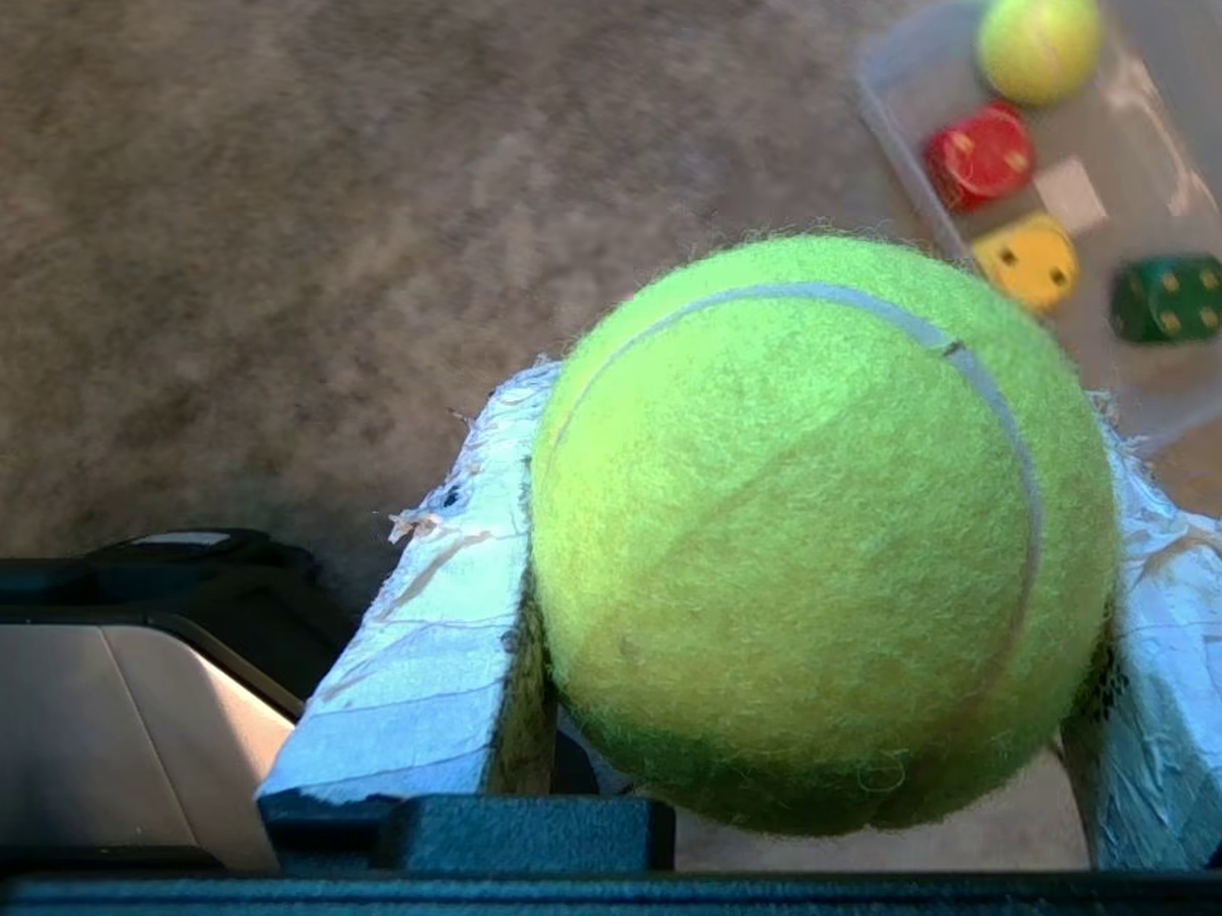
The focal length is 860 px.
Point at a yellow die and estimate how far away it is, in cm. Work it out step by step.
Location: (1027, 261)
Edges: (1004, 227), (1062, 298)
Span in the image = sqrt((1062 - 1004)^2 + (298 - 227)^2) = 92 px
Real span: about 5.3 cm
Depth = focal length * real span / span in the image = 860 * 5.3 / 92 = 49.5 cm
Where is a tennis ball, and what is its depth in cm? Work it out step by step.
Location: (1039, 36)
Edges: (980, 30), (1099, 50)
Span in the image = sqrt((1099 - 980)^2 + (50 - 30)^2) = 121 px
Real span: about 6.4 cm
Depth = focal length * real span / span in the image = 860 * 6.4 / 121 = 45.5 cm
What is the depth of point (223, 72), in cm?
52.7
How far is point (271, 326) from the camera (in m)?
0.550
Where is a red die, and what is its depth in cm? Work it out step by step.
Location: (980, 155)
Edges: (934, 182), (1027, 135)
Span in the image = sqrt((1027 - 934)^2 + (182 - 135)^2) = 104 px
Real span: about 5.5 cm
Depth = focal length * real span / span in the image = 860 * 5.5 / 104 = 45.5 cm
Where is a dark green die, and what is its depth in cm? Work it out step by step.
Location: (1169, 308)
Edges: (1170, 257), (1170, 342)
Span in the image = 342 - 257 = 85 px
Real span: about 4.8 cm
Depth = focal length * real span / span in the image = 860 * 4.8 / 85 = 48.6 cm
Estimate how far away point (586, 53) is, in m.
0.522
